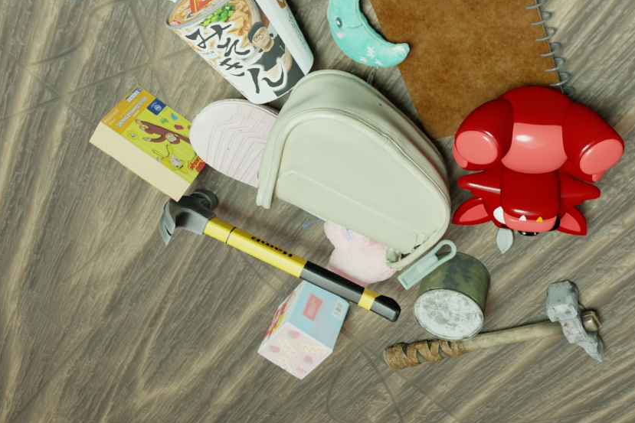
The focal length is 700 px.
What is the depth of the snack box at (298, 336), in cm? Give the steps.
Edge pixels: (325, 290), (285, 371)
Physical size ≈ 12.9 cm
Size in pixels = sqrt((325 - 285)^2 + (371 - 290)^2) = 90 px
Depth = focal length * physical size / size in pixels = 700 * 12.9 / 90 = 100.3 cm
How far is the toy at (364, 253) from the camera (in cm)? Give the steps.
Edge pixels: (328, 239), (396, 271)
Physical size ≈ 10.0 cm
Size in pixels = sqrt((396 - 328)^2 + (271 - 239)^2) = 75 px
Depth = focal length * physical size / size in pixels = 700 * 10.0 / 75 = 93.3 cm
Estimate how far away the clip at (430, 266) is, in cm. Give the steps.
Edge pixels: (400, 283), (454, 243)
Physical size ≈ 7.7 cm
Size in pixels = sqrt((454 - 400)^2 + (283 - 243)^2) = 67 px
Depth = focal length * physical size / size in pixels = 700 * 7.7 / 67 = 80.4 cm
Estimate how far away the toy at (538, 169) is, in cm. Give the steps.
Edge pixels: (452, 150), (624, 150)
Physical size ≈ 17.9 cm
Size in pixels = 624 - 452 = 172 px
Depth = focal length * physical size / size in pixels = 700 * 17.9 / 172 = 72.8 cm
